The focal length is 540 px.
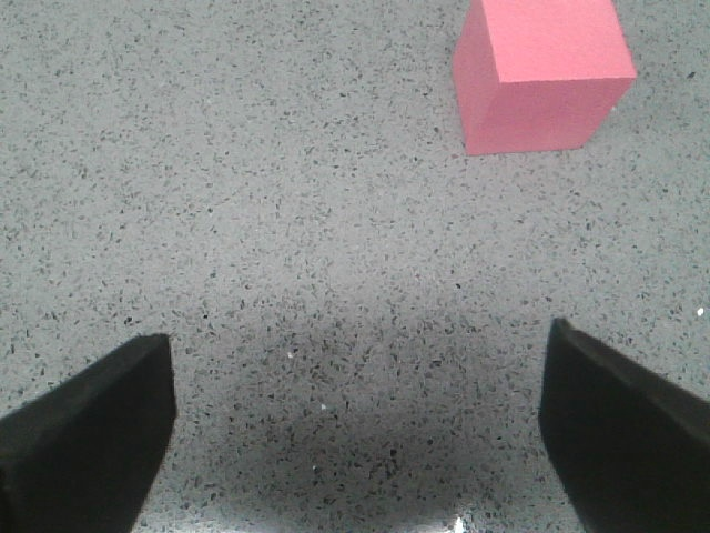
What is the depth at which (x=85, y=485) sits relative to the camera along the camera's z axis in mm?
74

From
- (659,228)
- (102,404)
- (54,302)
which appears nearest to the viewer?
(102,404)

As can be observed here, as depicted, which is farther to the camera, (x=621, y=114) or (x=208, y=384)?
(x=621, y=114)

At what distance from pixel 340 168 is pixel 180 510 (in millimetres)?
164

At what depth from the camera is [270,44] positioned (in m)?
0.299

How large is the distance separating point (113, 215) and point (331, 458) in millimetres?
149

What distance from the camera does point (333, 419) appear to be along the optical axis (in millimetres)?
227

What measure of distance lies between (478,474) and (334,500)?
5.9cm

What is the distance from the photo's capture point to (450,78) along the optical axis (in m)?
0.294

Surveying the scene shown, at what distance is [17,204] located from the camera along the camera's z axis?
25.9cm

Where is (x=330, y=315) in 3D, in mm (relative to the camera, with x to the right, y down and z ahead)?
(-12, 33, 244)

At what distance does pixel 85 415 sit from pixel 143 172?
213mm

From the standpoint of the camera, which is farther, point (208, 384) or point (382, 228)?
point (382, 228)

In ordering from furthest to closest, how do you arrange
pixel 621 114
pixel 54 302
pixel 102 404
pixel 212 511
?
pixel 621 114, pixel 54 302, pixel 212 511, pixel 102 404

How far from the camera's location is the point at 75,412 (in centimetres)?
7.2

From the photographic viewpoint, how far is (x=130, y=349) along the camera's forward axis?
9.3 cm

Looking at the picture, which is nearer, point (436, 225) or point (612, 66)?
point (612, 66)

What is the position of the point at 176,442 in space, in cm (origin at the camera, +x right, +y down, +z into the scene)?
(-7.3, 8.1, 22.2)

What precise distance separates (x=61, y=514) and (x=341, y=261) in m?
0.189

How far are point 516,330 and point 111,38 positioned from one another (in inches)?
10.17

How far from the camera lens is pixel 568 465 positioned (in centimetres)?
9.4

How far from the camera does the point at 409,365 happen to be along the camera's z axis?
0.236 m

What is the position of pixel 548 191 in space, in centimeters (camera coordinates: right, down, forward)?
(9.6, -2.5, 27.1)
